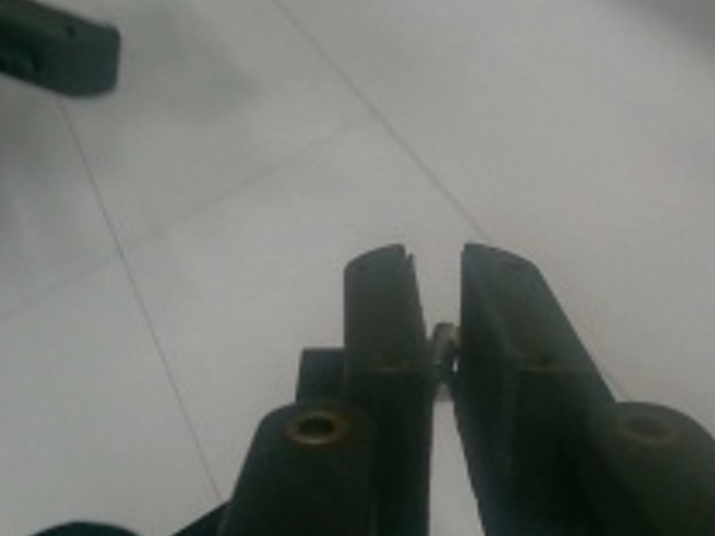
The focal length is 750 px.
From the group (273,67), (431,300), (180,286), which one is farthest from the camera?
(273,67)

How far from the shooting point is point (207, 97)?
0.27m

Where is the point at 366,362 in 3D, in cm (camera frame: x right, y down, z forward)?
(0.1, 1.0, 8.0)

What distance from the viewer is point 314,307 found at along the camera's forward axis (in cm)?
20.3

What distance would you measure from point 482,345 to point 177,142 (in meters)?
0.20

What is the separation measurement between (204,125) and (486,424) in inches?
7.87

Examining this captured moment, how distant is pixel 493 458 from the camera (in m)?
0.08

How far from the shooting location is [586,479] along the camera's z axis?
0.228 ft

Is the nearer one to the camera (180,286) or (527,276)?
(527,276)

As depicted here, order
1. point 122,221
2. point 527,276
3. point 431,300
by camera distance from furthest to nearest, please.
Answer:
1. point 122,221
2. point 431,300
3. point 527,276

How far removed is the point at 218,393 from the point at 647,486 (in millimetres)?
146

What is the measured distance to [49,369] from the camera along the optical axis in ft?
0.70

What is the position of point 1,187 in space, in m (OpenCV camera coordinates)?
(-0.126, -0.029, 0.267)

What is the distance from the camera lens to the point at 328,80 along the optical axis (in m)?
0.26

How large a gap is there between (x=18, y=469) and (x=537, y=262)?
0.15 meters

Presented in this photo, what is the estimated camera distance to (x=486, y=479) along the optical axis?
0.08 m

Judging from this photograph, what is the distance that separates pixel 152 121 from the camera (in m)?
0.27

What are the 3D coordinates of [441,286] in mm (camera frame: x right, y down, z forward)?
(22, 5, 197)

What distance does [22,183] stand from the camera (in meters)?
0.27

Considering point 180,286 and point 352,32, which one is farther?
point 352,32

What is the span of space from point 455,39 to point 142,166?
0.12m

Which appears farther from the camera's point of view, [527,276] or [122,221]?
[122,221]

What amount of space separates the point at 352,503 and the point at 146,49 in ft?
0.89
